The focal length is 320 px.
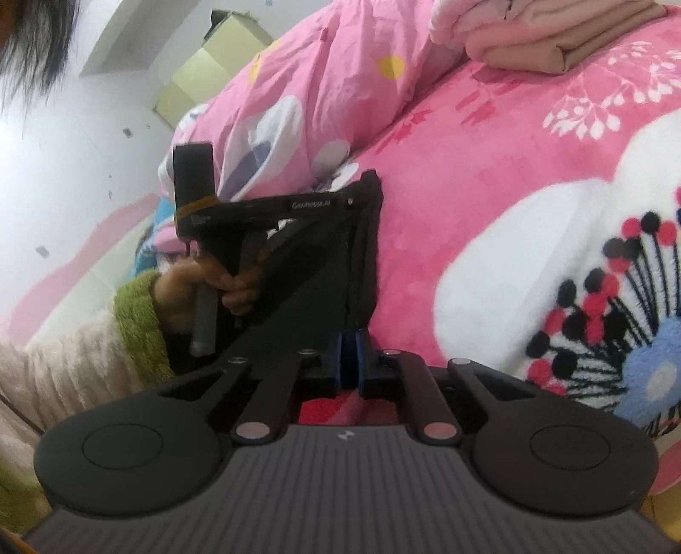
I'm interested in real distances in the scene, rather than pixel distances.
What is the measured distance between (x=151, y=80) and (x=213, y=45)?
0.947 m

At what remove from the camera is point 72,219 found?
125.5cm

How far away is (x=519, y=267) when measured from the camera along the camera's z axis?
4.87 inches

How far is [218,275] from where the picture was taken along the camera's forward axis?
24.5 cm

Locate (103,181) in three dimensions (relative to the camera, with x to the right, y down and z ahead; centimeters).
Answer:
(-151.8, -51.2, 152.1)

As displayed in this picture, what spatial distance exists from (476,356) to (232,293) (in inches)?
8.04

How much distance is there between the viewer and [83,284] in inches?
44.60

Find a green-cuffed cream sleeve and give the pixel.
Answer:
(85, 350)

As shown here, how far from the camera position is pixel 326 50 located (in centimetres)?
53.4

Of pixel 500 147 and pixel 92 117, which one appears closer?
pixel 500 147

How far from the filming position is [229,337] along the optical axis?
265mm

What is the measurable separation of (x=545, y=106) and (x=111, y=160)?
7.592ft

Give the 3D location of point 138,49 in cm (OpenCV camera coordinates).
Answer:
(-207.5, -214.1, 212.4)

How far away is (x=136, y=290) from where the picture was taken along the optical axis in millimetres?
246

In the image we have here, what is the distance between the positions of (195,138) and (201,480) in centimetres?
72.4

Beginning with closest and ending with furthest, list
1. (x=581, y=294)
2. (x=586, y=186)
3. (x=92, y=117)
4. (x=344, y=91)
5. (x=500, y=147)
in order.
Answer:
1. (x=581, y=294)
2. (x=586, y=186)
3. (x=500, y=147)
4. (x=344, y=91)
5. (x=92, y=117)

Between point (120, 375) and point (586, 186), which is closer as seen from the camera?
point (586, 186)

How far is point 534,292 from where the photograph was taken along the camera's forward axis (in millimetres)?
109
